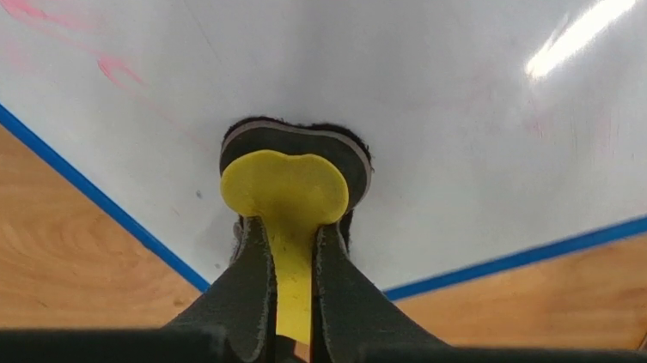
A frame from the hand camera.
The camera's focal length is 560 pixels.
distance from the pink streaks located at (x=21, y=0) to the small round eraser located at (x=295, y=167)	8 centimeters
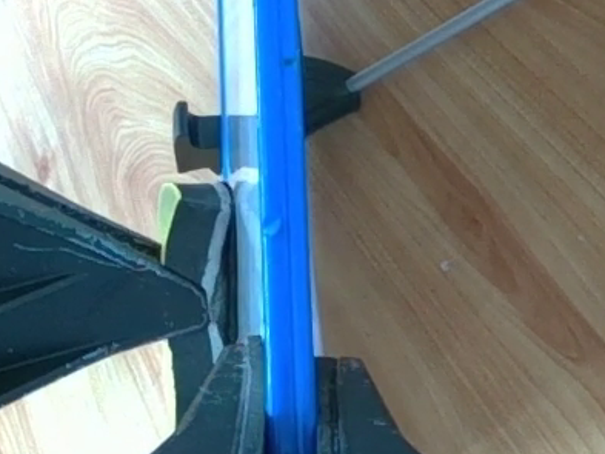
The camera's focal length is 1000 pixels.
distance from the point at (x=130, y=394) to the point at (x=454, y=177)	17 centimeters
